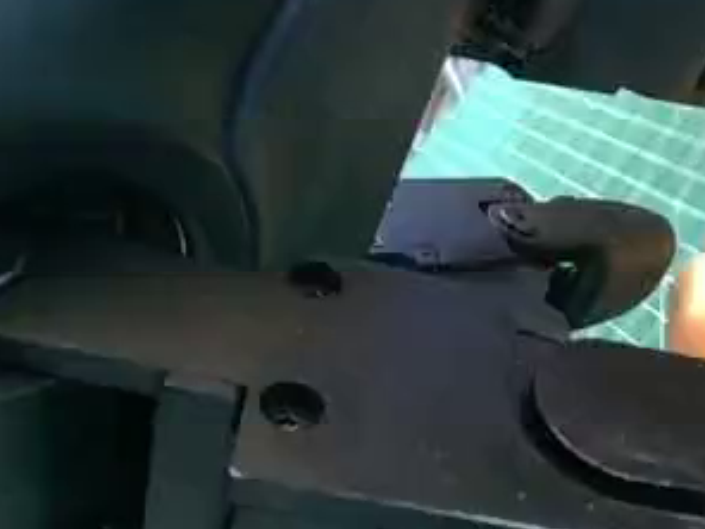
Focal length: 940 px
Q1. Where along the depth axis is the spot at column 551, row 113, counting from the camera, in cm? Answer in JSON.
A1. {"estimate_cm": 36.1}

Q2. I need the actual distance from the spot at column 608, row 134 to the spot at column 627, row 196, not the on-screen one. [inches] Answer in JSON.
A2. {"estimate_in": 1.5}

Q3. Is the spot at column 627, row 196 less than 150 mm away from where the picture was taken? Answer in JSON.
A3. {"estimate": false}

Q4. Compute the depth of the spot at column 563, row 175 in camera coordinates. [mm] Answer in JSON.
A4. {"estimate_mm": 325}

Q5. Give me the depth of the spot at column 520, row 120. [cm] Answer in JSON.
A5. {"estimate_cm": 37.6}

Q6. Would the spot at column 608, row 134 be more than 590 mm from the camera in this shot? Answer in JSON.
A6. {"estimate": false}

